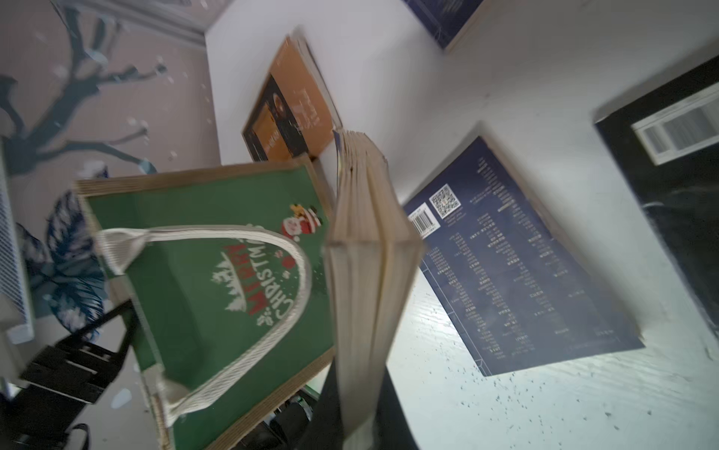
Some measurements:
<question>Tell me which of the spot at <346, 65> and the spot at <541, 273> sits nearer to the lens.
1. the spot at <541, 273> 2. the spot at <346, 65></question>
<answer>1.</answer>
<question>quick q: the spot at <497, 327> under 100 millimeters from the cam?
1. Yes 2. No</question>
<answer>2.</answer>
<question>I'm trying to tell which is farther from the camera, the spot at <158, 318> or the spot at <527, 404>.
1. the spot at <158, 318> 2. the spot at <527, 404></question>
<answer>2.</answer>
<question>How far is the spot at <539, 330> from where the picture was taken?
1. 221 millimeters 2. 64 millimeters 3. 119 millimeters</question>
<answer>1.</answer>
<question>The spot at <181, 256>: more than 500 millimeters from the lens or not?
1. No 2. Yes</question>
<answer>1.</answer>
